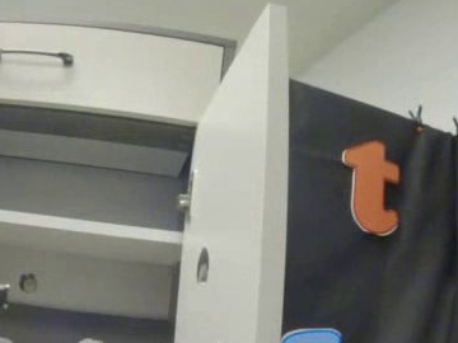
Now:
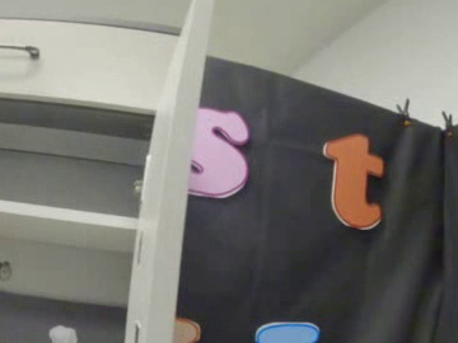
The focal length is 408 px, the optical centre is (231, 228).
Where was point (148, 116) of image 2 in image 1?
[187, 127]
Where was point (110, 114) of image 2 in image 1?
[146, 125]
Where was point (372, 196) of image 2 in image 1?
[389, 202]
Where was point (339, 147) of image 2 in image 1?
[356, 155]
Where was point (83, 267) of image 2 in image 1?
[111, 279]
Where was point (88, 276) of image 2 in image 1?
[117, 288]
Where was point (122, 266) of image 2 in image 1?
[158, 277]
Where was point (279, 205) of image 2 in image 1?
[300, 213]
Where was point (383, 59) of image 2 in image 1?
[389, 64]
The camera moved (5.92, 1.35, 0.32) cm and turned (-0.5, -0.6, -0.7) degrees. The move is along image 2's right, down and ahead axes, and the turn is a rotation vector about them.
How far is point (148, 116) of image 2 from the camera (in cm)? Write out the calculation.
Match in image 1: (187, 127)
Lens distortion: too large to triangulate
Estimated depth ≈ 50.0 cm
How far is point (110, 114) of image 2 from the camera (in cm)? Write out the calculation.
Match in image 1: (146, 125)
Lens distortion: too large to triangulate
Estimated depth ≈ 49.4 cm
